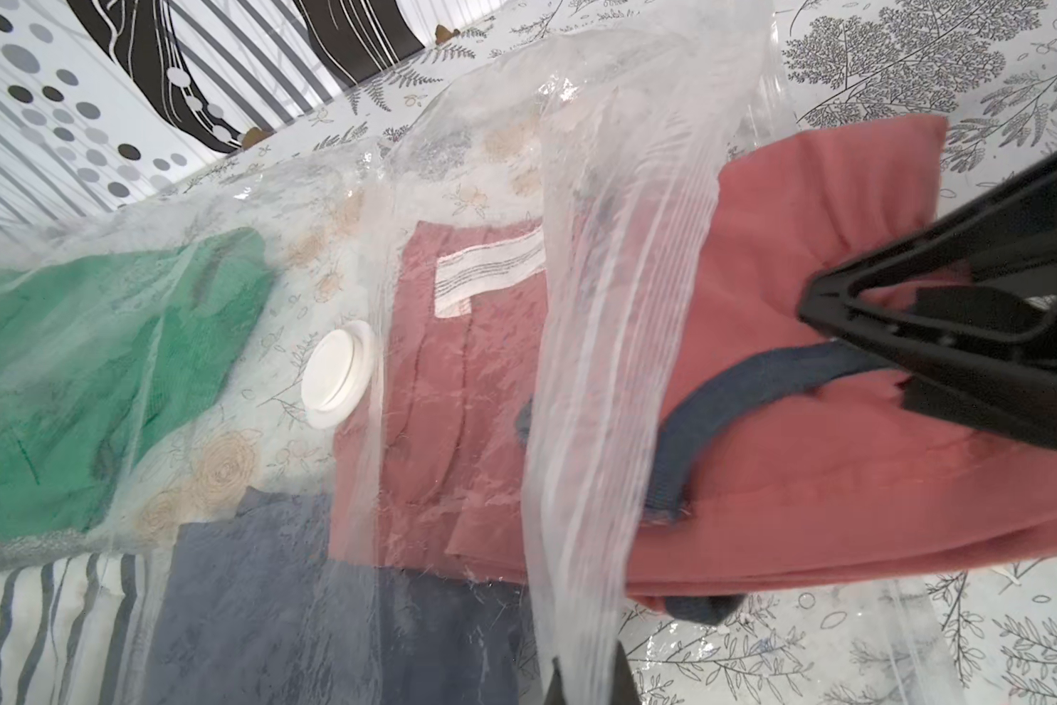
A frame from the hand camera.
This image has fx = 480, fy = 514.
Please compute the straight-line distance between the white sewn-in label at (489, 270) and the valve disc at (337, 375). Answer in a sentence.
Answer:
It's about 0.090 metres.
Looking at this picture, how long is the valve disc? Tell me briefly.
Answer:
About 0.056 metres.
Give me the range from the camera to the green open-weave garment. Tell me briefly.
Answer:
Somewhere near 0.284 metres.
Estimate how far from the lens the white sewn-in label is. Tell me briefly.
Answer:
Depth: 0.253 metres.
